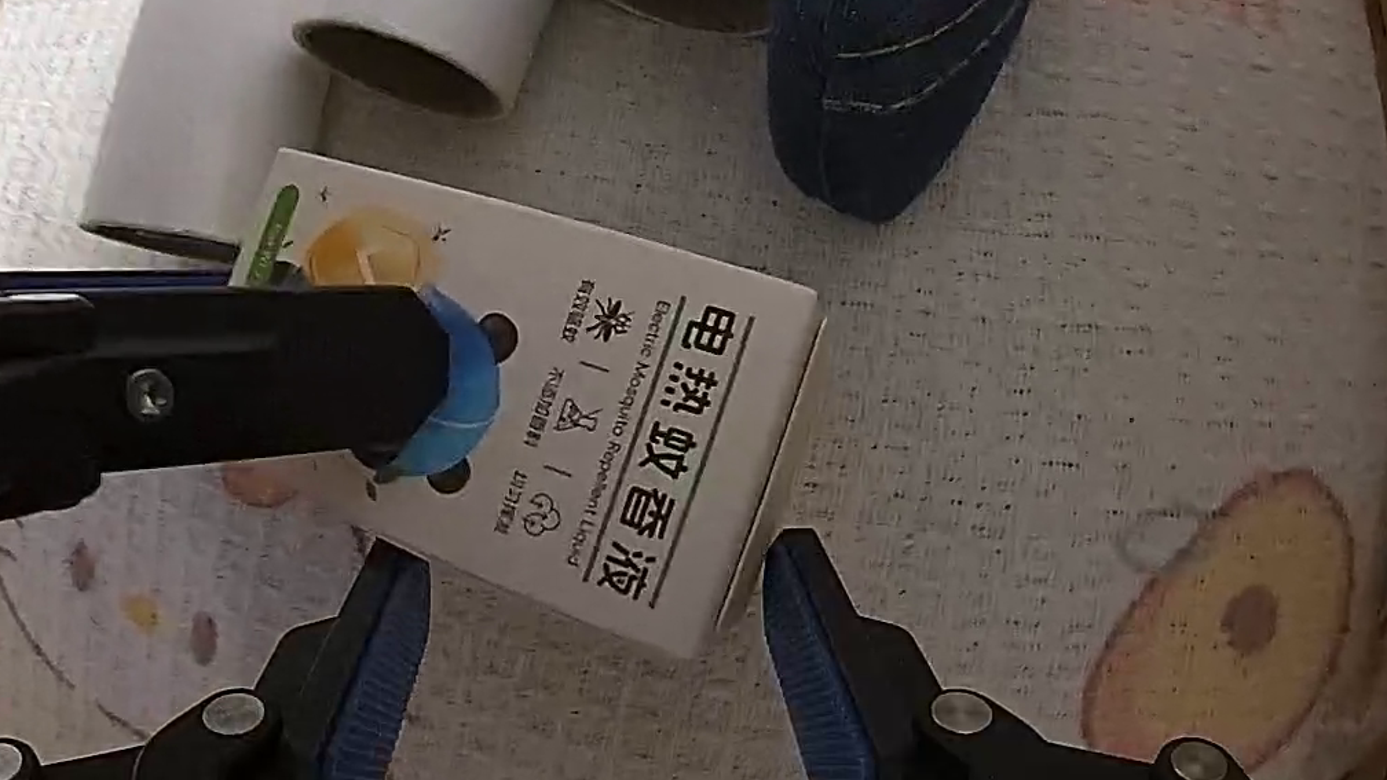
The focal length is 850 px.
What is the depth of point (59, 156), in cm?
19.9
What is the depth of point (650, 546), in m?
0.105
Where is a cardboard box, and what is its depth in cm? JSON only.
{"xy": [619, 427], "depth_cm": 10.7}
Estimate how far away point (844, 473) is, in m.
0.134
